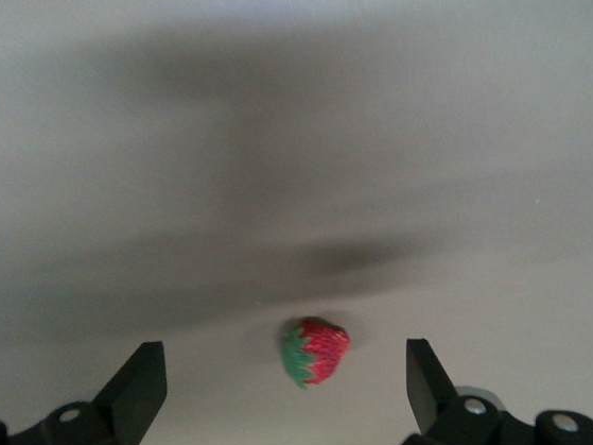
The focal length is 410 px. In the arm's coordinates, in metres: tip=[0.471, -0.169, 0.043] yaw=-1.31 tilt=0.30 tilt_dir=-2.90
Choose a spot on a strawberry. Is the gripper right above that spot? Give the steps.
Strawberry: at (316, 344)
Where the gripper would land: (291, 274)
Gap right in the image ≈ 0.012 m
Gap up in the image ≈ -0.032 m
Image right, in the arm's axes = (cos(yaw), sin(yaw)) = (cos(-1.31), sin(-1.31)) = (0.258, -0.966)
Image up, in the arm's axes = (-sin(yaw), cos(yaw)) = (0.966, 0.258)
Move = gap right × image right + gap up × image up = 0.012 × (0.258, -0.966) + (-0.032) × (0.966, 0.258) = (-0.028, -0.020) m
New position = tip + move = (0.471, -0.169) + (-0.028, -0.020) = (0.443, -0.189) m
Length of the move = √((-0.028)² + (-0.020)²) = 0.034 m
Lined up (within 0.02 m)? 0.034 ≥ 0.02, so no
